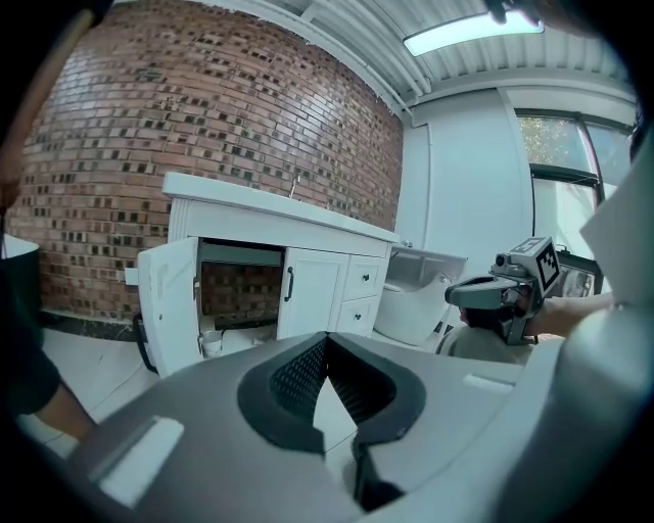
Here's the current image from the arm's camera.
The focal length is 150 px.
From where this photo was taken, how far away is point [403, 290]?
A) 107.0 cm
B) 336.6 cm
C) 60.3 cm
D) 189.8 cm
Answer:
A) 107.0 cm
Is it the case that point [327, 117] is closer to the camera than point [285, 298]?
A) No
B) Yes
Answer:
A) No
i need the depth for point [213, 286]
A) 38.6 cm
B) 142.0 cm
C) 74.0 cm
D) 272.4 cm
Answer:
C) 74.0 cm
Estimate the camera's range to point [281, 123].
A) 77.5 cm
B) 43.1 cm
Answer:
A) 77.5 cm
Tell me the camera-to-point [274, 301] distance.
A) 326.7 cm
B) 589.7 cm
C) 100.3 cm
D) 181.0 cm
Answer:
C) 100.3 cm
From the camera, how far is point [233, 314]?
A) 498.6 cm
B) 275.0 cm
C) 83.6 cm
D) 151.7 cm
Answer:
C) 83.6 cm
